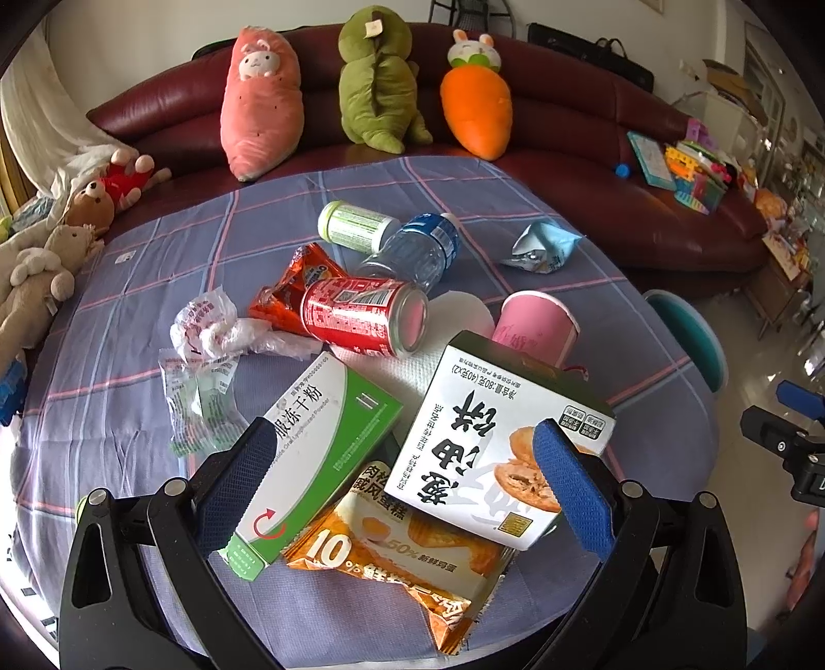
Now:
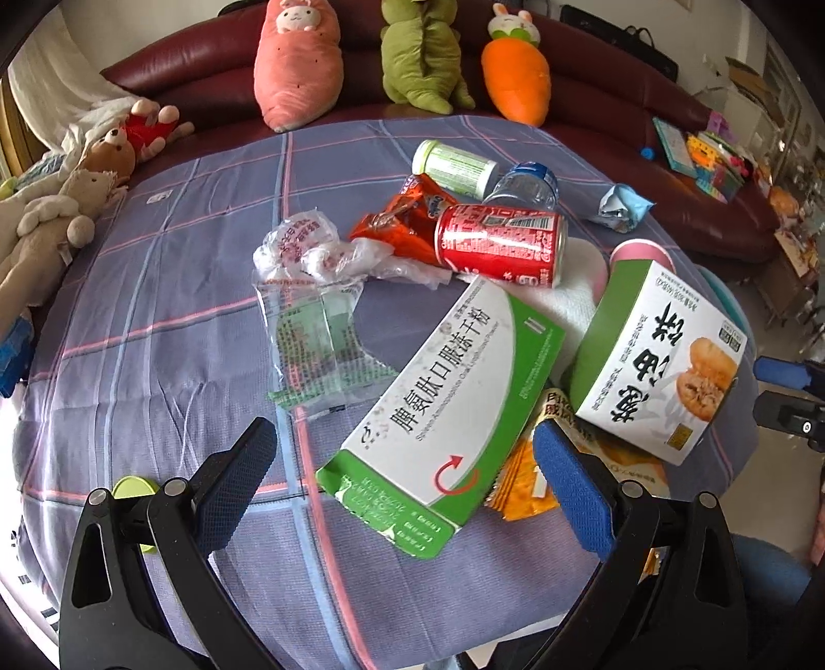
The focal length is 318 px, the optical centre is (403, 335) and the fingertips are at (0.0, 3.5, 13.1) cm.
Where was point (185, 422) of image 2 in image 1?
[125, 460]
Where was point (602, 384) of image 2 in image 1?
[402, 467]
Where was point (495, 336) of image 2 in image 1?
[322, 412]
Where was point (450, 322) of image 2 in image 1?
[286, 399]
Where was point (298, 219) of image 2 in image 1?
[198, 302]
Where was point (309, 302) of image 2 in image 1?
[189, 379]
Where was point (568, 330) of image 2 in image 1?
[410, 402]
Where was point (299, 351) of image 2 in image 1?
[185, 416]
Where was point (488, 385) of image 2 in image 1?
[305, 456]
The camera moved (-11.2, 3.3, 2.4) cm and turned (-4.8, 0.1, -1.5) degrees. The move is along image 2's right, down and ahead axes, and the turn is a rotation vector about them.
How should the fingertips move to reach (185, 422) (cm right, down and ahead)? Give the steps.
In image 1: (125, 460)
Lens distortion: too large to triangulate
Depth: about 17.8 cm
Right of the camera: about -15.2 cm
Down from the camera: about 6.1 cm
From the fingertips = (right, down, depth) - fingertips = (-15.2, 6.1, 17.8) - (0.0, 3.5, 13.1) = (-15.2, 2.6, 4.7) cm
Between the fingers? no
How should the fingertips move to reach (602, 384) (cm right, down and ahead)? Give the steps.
In image 1: (402, 467)
Lens distortion: too large to triangulate
Depth: about 14.7 cm
Right of the camera: about 10.9 cm
Down from the camera: about 2.7 cm
From the fingertips = (right, down, depth) - fingertips = (10.9, 2.7, 14.7) - (0.0, 3.5, 13.1) = (10.9, -0.8, 1.6) cm
Between the fingers? no
